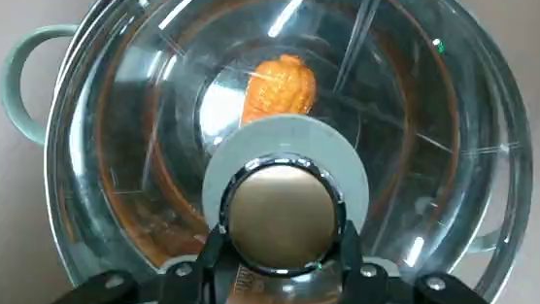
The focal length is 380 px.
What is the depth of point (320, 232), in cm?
13.4
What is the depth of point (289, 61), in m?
0.239
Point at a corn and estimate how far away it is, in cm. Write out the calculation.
Position in the image: (277, 87)
Opposite edges: (246, 91), (315, 80)
Size in pixels = √((315 - 246)² + (91 - 80)²) = 70 px
Real size ≈ 4.5 cm
Depth = focal length × real size / size in pixels = 380 × 4.5 / 70 = 24.4 cm
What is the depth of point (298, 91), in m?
0.241
